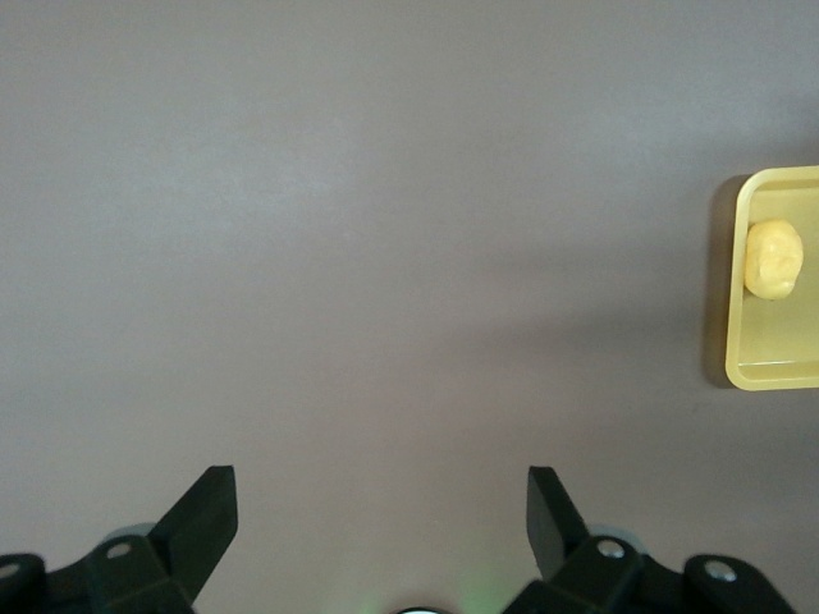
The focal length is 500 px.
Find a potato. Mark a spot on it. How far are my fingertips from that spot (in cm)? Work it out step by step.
Where the fingertips would meet: pixel (382, 499), depth ≈ 16.4 cm
Potato: pixel (774, 255), depth ≈ 54.3 cm
Ahead = object depth - fingertip depth = 54.3 - 16.4 = 37.9 cm
Right of the fingertips ≈ 41.0 cm
Down from the fingertips ≈ -12.6 cm
Total distance = √(ahead² + right² + down²) = √(37.9² + 41.0² + (-12.6)²) = 57.2 cm
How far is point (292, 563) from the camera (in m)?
0.68
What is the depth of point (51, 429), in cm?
65.1
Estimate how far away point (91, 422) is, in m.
0.65
